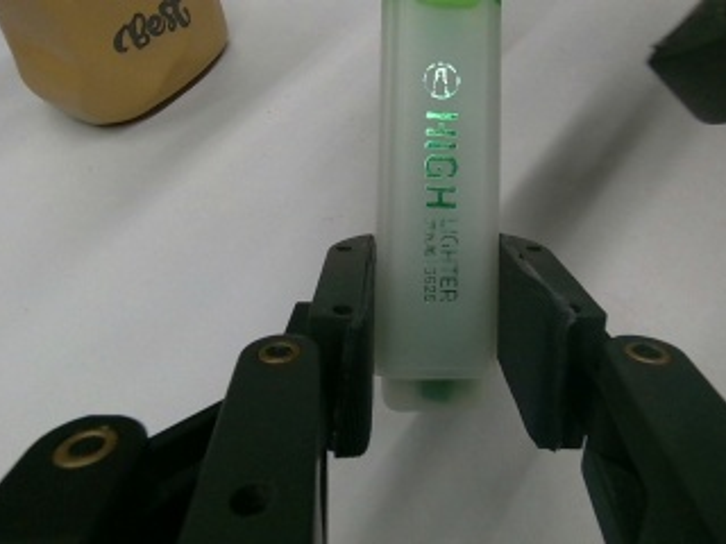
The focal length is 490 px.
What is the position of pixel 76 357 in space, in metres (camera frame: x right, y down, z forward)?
(-0.088, 0.026, 0.158)

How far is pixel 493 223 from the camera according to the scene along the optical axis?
89 millimetres

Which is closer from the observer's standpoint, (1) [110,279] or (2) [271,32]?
(1) [110,279]

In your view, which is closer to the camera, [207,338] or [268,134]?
[207,338]

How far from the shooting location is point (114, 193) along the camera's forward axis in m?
0.19

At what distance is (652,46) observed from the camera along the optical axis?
195mm

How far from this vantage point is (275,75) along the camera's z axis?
0.710ft

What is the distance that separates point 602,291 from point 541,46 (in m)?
0.12

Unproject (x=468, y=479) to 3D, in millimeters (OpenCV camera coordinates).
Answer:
(27, 53, 123)

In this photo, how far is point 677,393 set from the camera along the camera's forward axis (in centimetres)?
5.8

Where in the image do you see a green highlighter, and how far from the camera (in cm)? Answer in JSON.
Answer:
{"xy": [441, 171], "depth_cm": 8.7}

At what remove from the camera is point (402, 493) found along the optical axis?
0.406 feet

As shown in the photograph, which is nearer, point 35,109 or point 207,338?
point 207,338

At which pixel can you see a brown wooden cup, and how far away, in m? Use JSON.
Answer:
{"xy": [112, 53], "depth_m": 0.186}

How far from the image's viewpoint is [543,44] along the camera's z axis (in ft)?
0.67

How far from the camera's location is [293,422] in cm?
5.7

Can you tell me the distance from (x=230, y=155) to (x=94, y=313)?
0.246 feet

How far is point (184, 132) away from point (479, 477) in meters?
0.17
